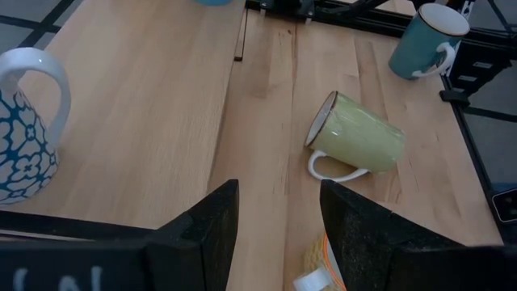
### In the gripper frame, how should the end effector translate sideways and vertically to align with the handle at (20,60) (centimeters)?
Move 14.0 cm to the left and 5.2 cm up.

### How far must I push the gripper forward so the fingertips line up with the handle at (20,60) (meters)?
Close to 0.051 m.

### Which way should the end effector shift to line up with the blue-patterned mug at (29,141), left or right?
Looks like left.

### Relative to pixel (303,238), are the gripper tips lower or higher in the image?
The gripper tips are higher in the image.

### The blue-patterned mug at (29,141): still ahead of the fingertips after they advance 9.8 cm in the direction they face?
no

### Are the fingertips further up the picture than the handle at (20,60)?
No.

